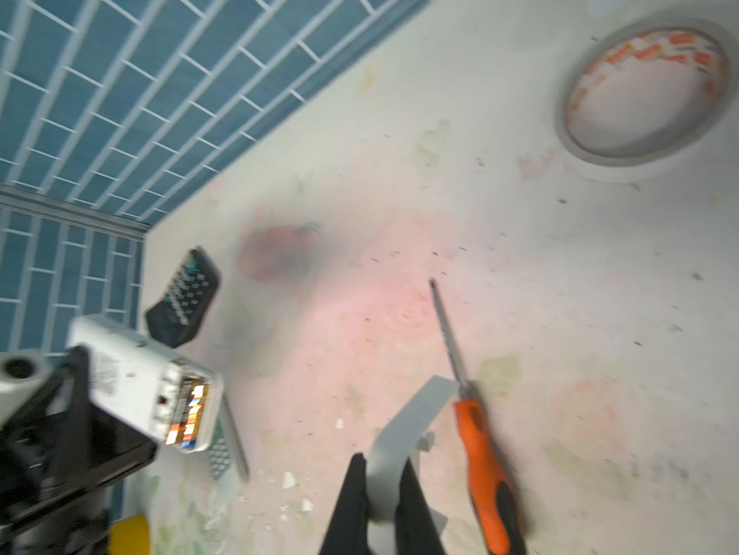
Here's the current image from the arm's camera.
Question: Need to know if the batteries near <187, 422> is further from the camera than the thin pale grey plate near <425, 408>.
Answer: yes

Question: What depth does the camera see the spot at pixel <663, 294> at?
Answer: The camera is 0.194 metres from the spot at pixel <663, 294>.

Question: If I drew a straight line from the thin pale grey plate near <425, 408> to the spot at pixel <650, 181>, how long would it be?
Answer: Estimated: 0.234 metres.

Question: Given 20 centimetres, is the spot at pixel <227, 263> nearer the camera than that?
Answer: no

